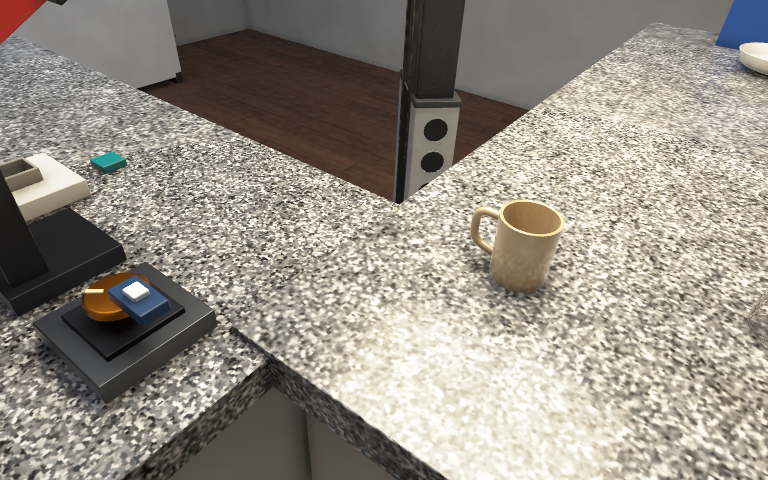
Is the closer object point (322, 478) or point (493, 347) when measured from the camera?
point (493, 347)

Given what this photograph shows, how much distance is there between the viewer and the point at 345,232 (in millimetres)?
710

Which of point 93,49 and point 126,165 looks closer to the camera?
point 126,165

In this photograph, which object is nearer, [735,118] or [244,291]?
[244,291]

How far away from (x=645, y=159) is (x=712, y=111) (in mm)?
345

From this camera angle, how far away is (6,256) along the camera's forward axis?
0.535 metres

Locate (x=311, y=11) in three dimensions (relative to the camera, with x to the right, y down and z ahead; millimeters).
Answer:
(-606, -1911, 4189)

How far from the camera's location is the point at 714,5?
2.565 m

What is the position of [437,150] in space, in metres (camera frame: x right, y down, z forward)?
(0.127, -0.213, 1.193)

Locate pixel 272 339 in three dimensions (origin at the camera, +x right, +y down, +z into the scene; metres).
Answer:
(-0.119, 0.106, 0.535)

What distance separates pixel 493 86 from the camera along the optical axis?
11.522 ft

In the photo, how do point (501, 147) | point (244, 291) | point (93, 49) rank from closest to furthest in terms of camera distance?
1. point (244, 291)
2. point (501, 147)
3. point (93, 49)

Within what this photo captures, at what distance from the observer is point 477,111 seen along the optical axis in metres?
3.380

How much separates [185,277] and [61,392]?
0.599ft

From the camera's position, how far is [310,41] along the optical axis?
14.281 ft

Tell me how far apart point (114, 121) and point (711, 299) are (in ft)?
3.380

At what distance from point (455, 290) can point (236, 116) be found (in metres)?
2.878

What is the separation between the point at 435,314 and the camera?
22.61 inches

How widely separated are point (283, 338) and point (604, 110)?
34.83 inches

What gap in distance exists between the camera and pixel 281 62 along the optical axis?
13.173 ft

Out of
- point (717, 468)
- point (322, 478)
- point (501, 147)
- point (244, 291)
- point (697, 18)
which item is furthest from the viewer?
point (697, 18)

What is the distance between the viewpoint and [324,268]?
0.631 m

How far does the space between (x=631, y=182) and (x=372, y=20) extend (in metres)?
3.461
